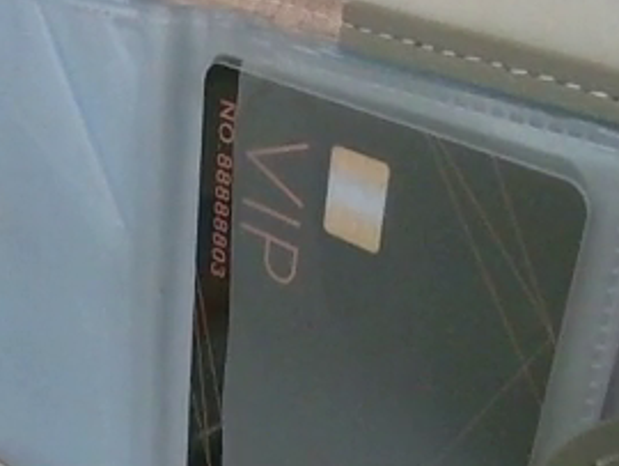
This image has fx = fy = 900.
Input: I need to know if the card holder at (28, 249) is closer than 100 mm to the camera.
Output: no
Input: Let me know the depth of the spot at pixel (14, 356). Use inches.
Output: Close to 7.3 in.
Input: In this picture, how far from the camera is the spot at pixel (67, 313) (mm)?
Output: About 164 mm from the camera.
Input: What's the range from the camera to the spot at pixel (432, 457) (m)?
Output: About 0.111 m.
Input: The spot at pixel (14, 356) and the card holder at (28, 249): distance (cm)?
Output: About 2.7 cm.
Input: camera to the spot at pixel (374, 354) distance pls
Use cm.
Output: Around 11.3 cm.
